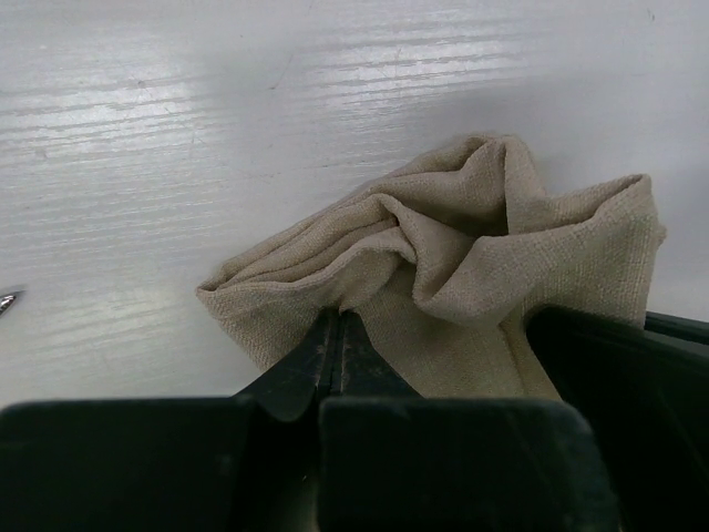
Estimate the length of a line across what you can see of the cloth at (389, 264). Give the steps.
Real size ~ 12.0 cm
Opposite edges: (227, 262), (652, 269)
Size in pixels = sqrt((652 - 227)**2 + (269 - 262)**2) = 425 px
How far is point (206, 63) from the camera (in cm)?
12.1
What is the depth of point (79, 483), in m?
0.030
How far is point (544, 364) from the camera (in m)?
0.123
